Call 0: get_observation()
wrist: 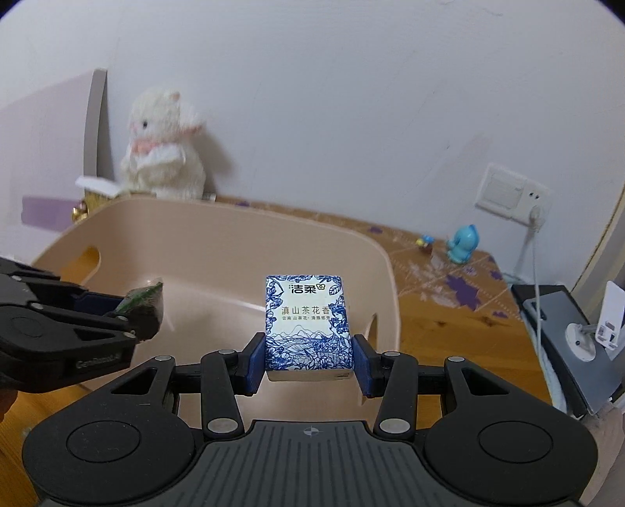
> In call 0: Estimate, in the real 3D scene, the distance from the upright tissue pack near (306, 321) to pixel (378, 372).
2.0 inches
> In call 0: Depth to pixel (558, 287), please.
20.4 inches
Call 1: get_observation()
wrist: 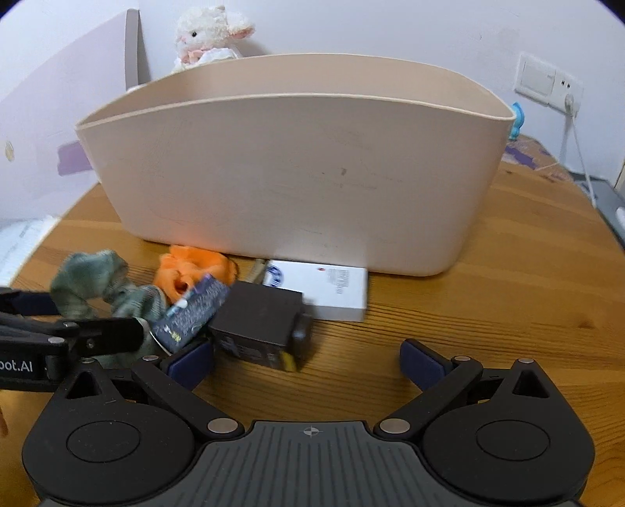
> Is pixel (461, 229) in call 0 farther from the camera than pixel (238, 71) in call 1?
Yep
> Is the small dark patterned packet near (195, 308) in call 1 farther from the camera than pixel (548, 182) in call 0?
Nope
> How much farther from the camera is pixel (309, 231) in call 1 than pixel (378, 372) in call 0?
2.6 inches
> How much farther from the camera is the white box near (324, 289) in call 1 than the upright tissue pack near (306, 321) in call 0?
1.1 inches
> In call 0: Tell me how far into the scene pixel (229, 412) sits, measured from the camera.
2.5 inches
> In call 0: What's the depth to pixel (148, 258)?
12.4 inches
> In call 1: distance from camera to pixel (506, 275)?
7.5 inches
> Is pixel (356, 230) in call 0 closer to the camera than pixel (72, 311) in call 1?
Nope
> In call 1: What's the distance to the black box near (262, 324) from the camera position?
5.3 inches
